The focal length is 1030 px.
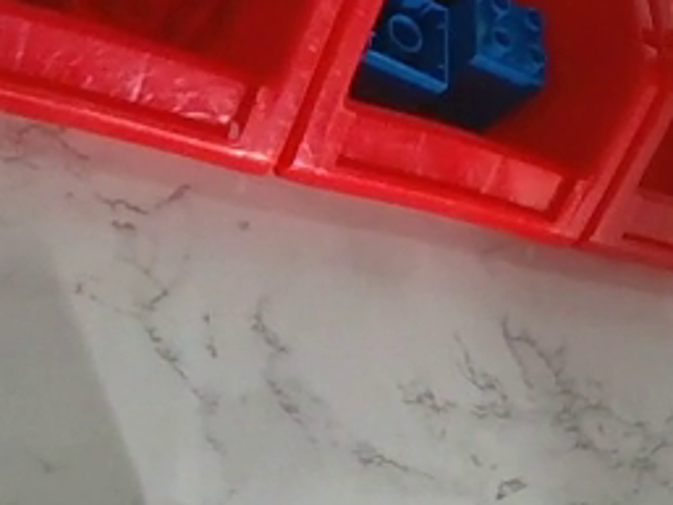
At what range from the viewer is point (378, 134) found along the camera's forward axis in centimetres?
31.8

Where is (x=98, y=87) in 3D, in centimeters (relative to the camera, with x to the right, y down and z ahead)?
(-6.2, -4.3, 27.9)

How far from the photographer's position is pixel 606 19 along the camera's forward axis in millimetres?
361

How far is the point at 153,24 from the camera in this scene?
1.018 ft

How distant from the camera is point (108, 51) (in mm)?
273

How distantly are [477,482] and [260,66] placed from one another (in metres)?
0.154

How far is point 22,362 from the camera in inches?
10.89

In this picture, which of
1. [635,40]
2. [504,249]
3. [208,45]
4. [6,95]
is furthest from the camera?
[504,249]

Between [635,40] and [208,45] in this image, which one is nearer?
[208,45]

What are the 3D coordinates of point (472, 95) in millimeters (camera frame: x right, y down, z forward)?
(50, -56, 372)

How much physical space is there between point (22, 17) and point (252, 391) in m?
0.122

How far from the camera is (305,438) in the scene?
313mm

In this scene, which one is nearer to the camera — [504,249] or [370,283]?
[370,283]

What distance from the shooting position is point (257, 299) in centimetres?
32.2

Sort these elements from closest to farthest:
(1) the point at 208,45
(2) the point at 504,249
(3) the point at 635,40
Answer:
(1) the point at 208,45, (3) the point at 635,40, (2) the point at 504,249

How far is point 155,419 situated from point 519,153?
0.147 metres

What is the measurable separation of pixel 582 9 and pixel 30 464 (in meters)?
0.245

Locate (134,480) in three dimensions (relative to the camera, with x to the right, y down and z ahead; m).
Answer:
(-0.055, 0.062, 0.281)

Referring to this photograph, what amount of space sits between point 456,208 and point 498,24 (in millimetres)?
73

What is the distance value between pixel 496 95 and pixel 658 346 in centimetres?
13.0

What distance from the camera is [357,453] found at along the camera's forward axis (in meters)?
0.321

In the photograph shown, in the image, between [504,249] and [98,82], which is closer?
[98,82]

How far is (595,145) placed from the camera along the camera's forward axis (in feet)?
1.153
